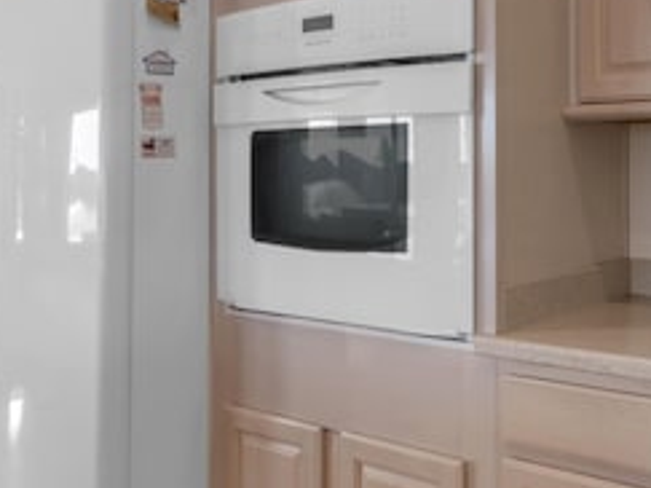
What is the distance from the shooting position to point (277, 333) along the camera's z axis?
6.82 feet

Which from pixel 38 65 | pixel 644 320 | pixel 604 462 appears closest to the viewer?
pixel 604 462

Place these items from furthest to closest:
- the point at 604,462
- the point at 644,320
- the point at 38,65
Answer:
the point at 38,65 > the point at 644,320 > the point at 604,462

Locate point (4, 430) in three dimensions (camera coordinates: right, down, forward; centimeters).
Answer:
(-77, 45, 230)

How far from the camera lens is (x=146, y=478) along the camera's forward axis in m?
2.16

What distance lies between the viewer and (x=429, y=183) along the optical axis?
1.72m

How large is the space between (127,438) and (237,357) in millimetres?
301

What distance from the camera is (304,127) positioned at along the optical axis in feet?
6.48

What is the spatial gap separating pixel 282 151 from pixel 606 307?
0.87 metres

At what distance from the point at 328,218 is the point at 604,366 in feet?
2.41

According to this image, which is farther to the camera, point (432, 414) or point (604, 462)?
point (432, 414)

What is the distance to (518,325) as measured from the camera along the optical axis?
1727 mm

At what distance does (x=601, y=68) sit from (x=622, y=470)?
88 centimetres

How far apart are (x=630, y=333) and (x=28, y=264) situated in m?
1.45

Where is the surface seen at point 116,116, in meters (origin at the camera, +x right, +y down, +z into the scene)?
(-0.46, -0.30, 2.04)

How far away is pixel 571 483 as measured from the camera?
1.54 metres

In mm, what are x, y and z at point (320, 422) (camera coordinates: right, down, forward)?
(1, 408, 1991)

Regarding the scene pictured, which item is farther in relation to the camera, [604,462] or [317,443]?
[317,443]

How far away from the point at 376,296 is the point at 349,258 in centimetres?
11

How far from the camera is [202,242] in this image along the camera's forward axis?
2.23 m

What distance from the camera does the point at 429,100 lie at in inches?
66.9

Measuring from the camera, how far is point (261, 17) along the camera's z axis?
2.05m
